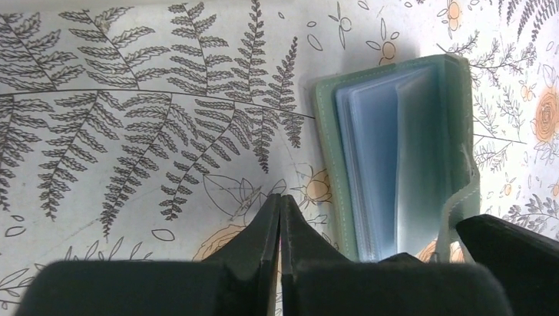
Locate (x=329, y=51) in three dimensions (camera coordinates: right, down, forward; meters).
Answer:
(0.024, -0.050, 0.156)

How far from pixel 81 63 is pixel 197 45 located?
40mm

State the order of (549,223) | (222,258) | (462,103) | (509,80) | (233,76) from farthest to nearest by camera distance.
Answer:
(549,223)
(509,80)
(462,103)
(233,76)
(222,258)

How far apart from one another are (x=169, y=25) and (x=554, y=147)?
13.07 inches

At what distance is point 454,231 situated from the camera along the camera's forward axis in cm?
11.9

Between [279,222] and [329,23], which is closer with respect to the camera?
[279,222]

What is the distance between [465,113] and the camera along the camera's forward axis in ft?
0.514

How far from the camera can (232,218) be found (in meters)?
0.143

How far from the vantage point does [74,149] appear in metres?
0.111

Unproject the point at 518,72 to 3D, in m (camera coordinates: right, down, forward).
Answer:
(0.179, -0.064, 0.242)

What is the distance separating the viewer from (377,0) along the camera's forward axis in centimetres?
16.6

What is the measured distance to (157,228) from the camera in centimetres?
12.8

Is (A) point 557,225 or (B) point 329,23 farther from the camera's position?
(A) point 557,225

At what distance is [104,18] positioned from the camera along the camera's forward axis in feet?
0.362

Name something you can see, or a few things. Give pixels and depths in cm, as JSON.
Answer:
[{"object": "fern-print table", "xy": [111, 111], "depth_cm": 11.5}]

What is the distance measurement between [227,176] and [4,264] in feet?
0.259

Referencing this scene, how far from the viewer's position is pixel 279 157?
15.0cm

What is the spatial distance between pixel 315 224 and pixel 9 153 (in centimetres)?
12.5
